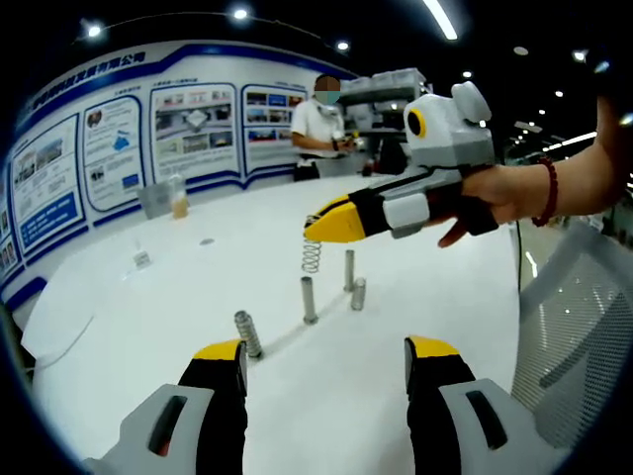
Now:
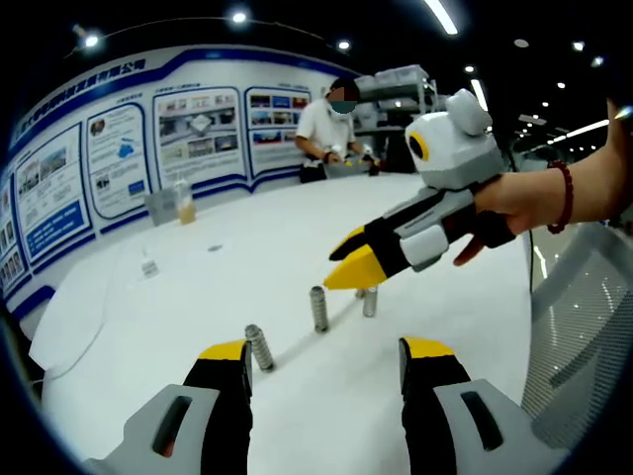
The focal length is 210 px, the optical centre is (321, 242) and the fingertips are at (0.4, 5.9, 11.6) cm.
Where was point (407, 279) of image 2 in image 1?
[396, 274]
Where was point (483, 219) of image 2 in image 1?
[467, 202]
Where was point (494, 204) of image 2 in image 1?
[480, 190]
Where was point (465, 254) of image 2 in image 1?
[449, 237]
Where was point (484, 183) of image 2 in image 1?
[474, 168]
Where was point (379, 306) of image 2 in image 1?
[367, 300]
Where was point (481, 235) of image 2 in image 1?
[464, 219]
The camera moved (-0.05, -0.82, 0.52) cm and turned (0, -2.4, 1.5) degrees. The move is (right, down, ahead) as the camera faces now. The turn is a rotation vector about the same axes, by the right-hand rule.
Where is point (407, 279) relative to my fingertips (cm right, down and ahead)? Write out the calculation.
In image 1: (396, 274)
Lens distortion: small
With the camera's turn undone = (396, 274) rotated by (0, 2.4, -1.5) degrees = (407, 272)
Parallax in y = 272 − 279 = -7 px, too small to triangulate
Estimated depth ≈ 29.5 cm
Right of the camera ≈ 13.1 cm
Down from the camera ≈ 5.6 cm
Offset = (right, down, depth) − fingertips = (13.1, 5.6, 29.5) − (0.4, 5.9, 11.6) = (12.7, -0.3, 17.9) cm
Between the fingers? no
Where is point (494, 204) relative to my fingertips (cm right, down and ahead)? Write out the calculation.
In image 1: (480, 190)
Lens distortion: too large to triangulate
Estimated depth ≈ 12.1 cm
Right of the camera ≈ 13.5 cm
Down from the camera ≈ -3.0 cm
Offset = (right, down, depth) − fingertips = (13.5, -3.0, 12.1) − (0.4, 5.9, 11.6) = (13.1, -8.9, 0.5) cm
Between the fingers? no
